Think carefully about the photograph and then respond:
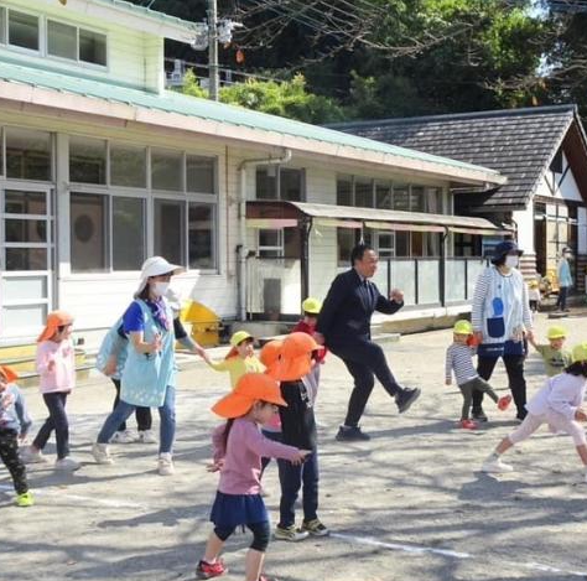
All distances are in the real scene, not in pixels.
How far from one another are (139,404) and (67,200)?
7383mm

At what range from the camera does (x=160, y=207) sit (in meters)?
16.1

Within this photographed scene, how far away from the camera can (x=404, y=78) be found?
145 ft

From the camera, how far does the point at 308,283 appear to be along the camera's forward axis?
58.8 ft

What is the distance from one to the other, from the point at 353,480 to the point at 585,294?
981 inches

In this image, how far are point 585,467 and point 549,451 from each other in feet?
3.10

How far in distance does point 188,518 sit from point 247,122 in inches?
490

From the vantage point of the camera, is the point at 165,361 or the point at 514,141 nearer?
the point at 165,361

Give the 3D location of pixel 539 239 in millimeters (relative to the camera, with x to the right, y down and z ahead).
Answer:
(7417, -1540, 29008)

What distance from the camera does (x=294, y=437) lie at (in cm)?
570

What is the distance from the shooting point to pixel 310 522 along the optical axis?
5.81m

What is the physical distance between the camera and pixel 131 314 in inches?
292

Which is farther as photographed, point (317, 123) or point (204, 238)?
point (317, 123)

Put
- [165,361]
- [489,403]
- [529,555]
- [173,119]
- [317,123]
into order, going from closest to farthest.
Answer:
[529,555] → [165,361] → [489,403] → [173,119] → [317,123]

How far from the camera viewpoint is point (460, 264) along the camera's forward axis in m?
22.1

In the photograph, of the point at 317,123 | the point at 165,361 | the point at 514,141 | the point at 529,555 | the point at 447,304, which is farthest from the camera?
the point at 317,123

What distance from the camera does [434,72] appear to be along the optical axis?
43.4m

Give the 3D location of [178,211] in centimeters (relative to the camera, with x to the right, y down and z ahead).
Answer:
(-199, -138, 1650)

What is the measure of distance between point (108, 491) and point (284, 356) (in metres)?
2.22

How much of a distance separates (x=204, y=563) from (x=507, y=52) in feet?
122

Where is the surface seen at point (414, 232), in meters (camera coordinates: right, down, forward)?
(2.90, -1.40, 23.01)

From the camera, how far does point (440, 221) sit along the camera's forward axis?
847 inches
